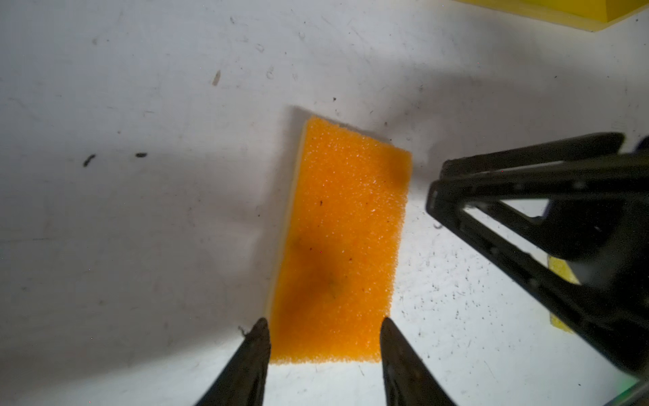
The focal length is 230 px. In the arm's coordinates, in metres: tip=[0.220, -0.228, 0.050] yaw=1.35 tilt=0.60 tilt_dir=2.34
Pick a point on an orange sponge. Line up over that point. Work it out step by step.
Orange sponge: at (337, 246)
Where the gripper would land: (303, 304)
Gap right in the picture: about 0.020 m
Gap up in the picture: about 0.027 m
Picture right, in the arm's axes = (cos(yaw), sin(yaw)) = (cos(1.35), sin(1.35)) = (0.219, 0.976)
Picture up, in the arm's axes = (-sin(yaw), cos(yaw)) = (-0.976, 0.219)
Move = gap right * picture right + gap up * picture up = 0.020 * (0.219, 0.976) + 0.027 * (-0.976, 0.219) = (-0.022, 0.025) m
Target = tip + move = (0.220, -0.228) + (-0.022, 0.025) = (0.198, -0.203) m
Distance to move = sqrt((-0.022)^2 + 0.025^2) = 0.033 m
Lined up already (within 0.02 m)? 0.033 >= 0.02, so no
